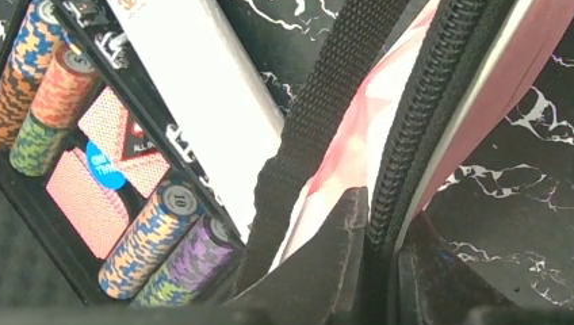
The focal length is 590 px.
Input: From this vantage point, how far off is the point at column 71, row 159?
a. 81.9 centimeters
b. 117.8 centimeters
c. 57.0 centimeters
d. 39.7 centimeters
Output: c.
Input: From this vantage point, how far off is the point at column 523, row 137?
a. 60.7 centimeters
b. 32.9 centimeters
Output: b.
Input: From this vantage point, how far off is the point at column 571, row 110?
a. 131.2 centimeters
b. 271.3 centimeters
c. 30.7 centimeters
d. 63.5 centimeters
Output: c.
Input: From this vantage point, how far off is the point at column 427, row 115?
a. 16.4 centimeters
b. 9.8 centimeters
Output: b.
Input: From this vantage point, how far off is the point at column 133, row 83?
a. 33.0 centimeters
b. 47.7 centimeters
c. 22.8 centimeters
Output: b.
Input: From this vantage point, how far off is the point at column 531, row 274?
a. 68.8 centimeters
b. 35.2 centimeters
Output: b.
